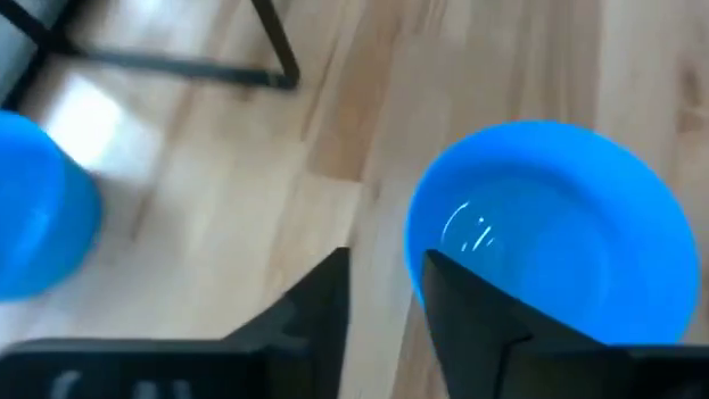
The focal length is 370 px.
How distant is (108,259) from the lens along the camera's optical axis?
0.753 ft

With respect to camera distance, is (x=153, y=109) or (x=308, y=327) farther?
(x=153, y=109)

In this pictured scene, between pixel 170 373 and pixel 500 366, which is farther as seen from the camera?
pixel 500 366

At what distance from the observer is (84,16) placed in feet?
1.019

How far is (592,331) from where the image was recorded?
175 mm

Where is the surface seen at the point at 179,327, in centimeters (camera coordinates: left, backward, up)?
(9.9, -20.8, -7.3)

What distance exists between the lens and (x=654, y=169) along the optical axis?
0.199m

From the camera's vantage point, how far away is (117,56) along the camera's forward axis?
0.288 meters

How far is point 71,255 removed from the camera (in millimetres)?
224

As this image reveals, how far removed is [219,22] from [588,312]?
0.312 m

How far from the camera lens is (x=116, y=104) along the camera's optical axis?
0.273 meters

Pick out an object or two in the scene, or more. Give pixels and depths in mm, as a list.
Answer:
- blue mini bowl [550,225]: 194 mm

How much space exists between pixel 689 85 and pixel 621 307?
0.469 feet

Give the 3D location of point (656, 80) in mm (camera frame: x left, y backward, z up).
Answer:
(-180, -217, 71)

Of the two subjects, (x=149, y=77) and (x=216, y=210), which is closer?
(x=216, y=210)

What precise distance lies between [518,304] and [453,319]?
1.5 cm

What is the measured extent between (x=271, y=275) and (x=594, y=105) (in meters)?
0.215

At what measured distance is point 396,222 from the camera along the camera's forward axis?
21.1 centimetres
